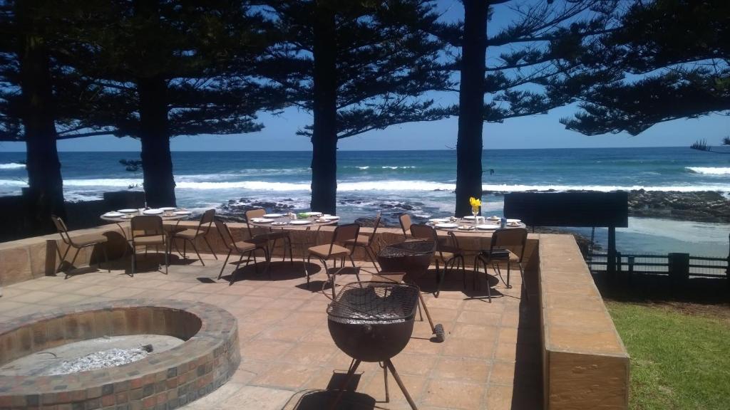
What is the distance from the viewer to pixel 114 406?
93.3 inches

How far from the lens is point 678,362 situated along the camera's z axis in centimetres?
389

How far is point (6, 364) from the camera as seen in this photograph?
10.3ft

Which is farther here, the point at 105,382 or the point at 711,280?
the point at 711,280

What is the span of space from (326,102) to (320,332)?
6181 mm

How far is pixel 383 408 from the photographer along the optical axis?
2.57 meters

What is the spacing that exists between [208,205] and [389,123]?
47.6ft

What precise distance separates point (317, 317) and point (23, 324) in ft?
6.00

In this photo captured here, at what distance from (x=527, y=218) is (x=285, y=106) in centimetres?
579

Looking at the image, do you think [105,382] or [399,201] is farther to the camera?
[399,201]

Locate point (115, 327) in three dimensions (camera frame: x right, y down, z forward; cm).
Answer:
(-161, 79, 356)

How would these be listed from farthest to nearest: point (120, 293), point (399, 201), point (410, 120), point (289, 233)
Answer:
point (399, 201)
point (410, 120)
point (289, 233)
point (120, 293)

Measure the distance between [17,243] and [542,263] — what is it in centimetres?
494

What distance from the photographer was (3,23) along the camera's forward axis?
7.89 m

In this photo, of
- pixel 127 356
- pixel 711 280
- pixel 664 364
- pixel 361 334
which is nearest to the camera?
pixel 361 334

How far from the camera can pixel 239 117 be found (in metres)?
13.1

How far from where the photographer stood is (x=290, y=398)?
105 inches

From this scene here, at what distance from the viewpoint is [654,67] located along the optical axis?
31.0 ft

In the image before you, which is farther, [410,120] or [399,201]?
[399,201]

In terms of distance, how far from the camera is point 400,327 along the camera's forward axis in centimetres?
227

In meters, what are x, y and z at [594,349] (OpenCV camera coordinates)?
(0.84, 0.53, 2.01)

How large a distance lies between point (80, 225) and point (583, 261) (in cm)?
1067

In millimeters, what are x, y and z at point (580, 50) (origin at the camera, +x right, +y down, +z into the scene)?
(3565, -2563, 9117)
